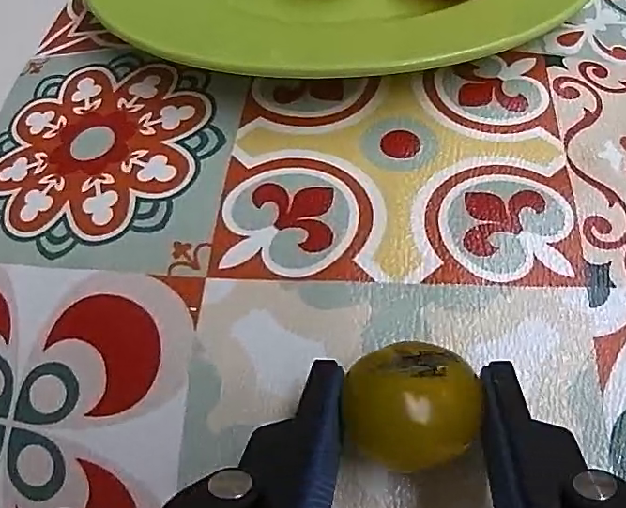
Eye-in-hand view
is pixel (182, 150) nearer to camera compared to pixel (26, 399)
[A] Yes
[B] No
B
is pixel (565, 86) nearer to camera compared to pixel (280, 472)
[A] Yes
[B] No
B
is pixel (110, 140) nearer to camera compared to pixel (393, 417)
[A] Yes
[B] No
B
Is pixel (446, 404) more than 300 mm from where the picture was taken?
[A] No
[B] Yes
A
Pixel (26, 399) from pixel (110, 140), distance?
[A] 87 mm
[B] 57 mm
A
Estimate how far pixel (393, 417) lies from pixel (182, 150) in the physical scene.
[A] 173 mm
[B] 108 mm
B
